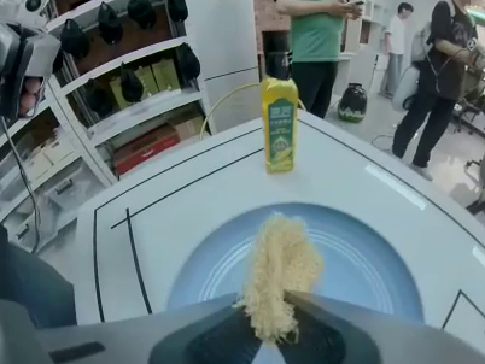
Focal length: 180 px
The breadth of the yellow bottle is about 4.7 cm.
In terms of distance to the camera, between the blue plate and the yellow bottle the larger belongs to the yellow bottle.
